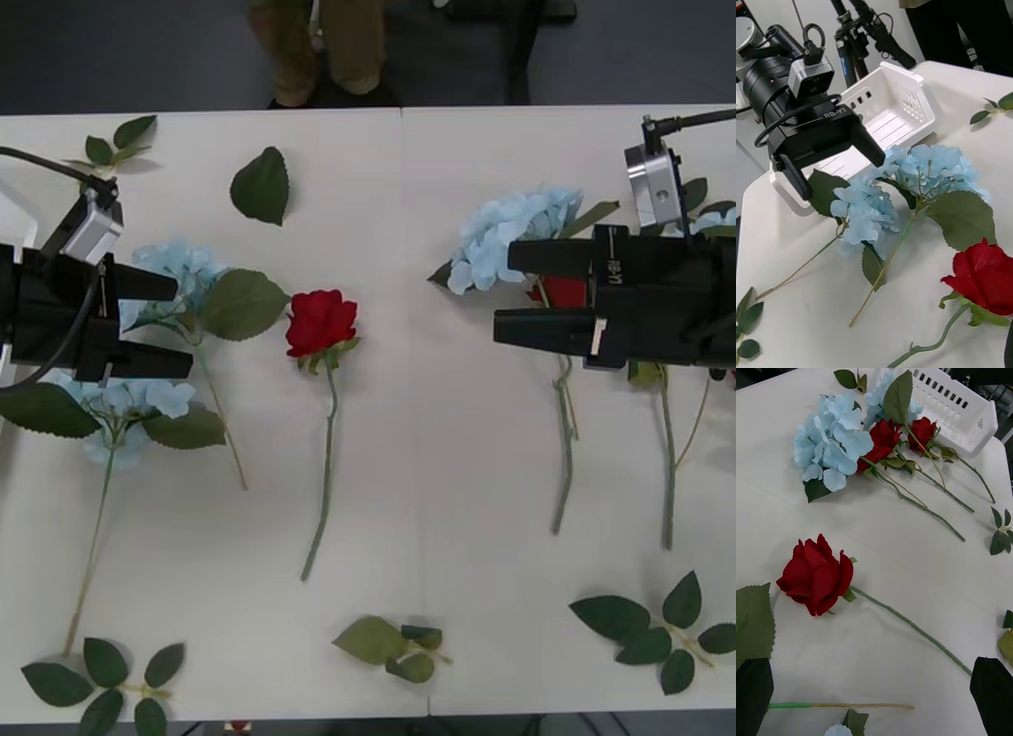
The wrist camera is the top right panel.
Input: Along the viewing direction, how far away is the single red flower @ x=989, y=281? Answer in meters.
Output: 0.322 meters from the camera.
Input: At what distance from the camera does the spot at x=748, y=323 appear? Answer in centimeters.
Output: Around 53.5 centimeters.
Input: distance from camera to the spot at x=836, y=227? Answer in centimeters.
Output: Depth: 61.7 centimeters.
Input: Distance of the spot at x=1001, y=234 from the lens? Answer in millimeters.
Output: Approximately 423 millimeters.
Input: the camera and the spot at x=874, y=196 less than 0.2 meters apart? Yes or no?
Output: No.
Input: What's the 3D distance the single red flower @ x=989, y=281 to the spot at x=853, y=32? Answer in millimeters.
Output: approx 914 millimeters
